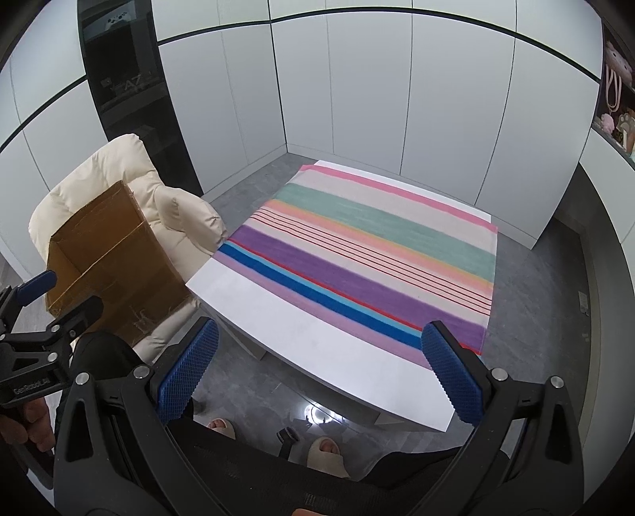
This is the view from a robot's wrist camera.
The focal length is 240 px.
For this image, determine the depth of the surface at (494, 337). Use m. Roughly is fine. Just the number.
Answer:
0.7
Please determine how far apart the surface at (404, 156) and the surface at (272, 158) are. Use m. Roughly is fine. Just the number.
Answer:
0.9
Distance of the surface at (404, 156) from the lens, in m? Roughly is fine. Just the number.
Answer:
1.2
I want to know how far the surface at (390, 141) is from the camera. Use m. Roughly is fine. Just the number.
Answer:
1.2
